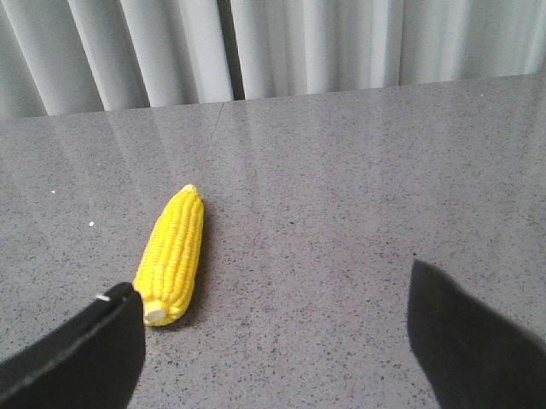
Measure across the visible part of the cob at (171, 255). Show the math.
Actual span: about 4.8 cm
Endpoints: (145, 247), (197, 264)
Apparent span = sqrt((197 - 145)^2 + (264 - 247)^2) = 55 px
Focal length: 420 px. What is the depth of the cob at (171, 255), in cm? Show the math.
Distance = focal length * actual span / apparent span = 420 * 4.8 / 55 = 36.7 cm
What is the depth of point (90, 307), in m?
0.098
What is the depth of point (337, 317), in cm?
34.1
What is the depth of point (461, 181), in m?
0.474
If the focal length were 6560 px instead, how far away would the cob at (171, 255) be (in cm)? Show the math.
Distance = focal length * actual span / apparent span = 6560 * 4.8 / 55 = 572.5 cm
